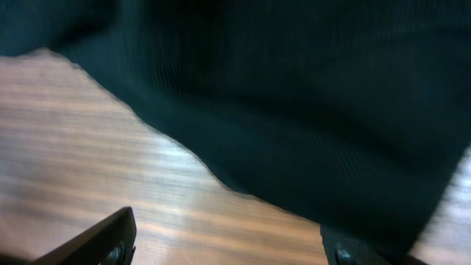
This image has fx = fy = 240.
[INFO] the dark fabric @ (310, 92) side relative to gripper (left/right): right
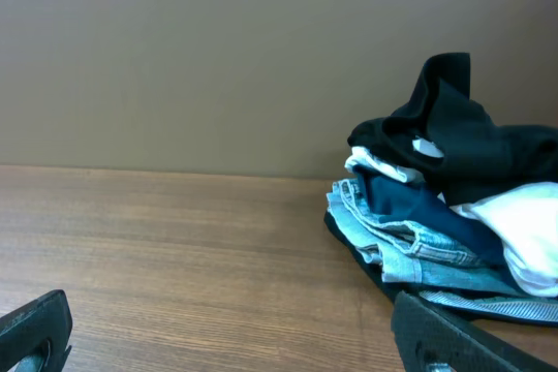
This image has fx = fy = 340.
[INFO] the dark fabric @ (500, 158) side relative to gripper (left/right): right
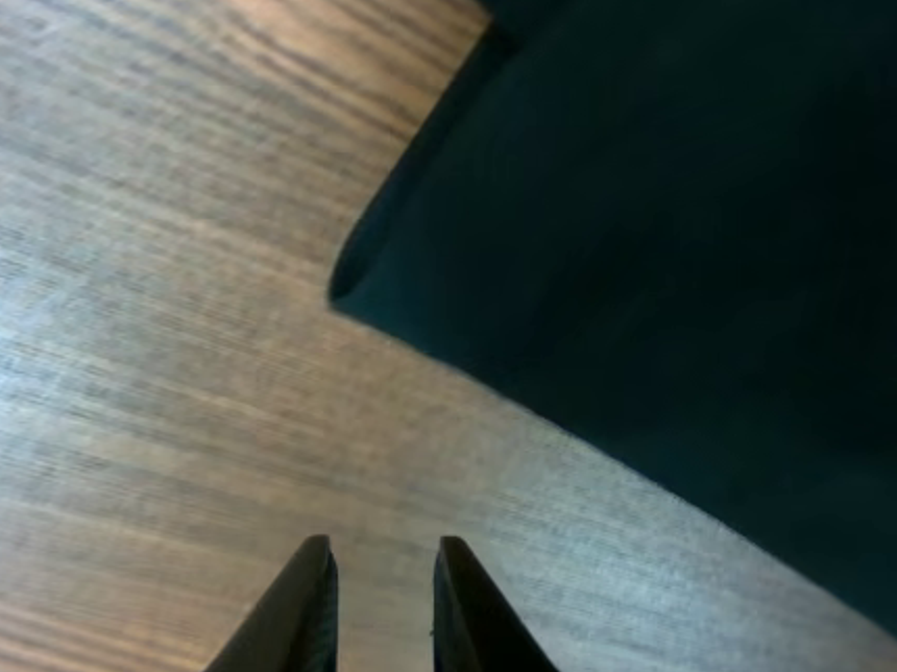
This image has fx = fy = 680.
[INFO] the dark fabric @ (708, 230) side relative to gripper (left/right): right
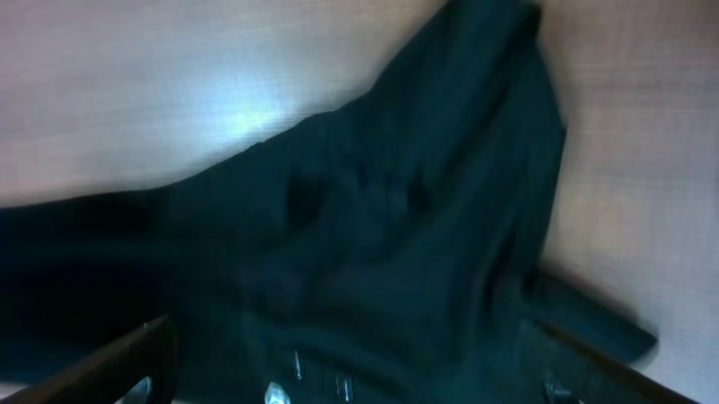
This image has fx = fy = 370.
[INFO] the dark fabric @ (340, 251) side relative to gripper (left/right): left
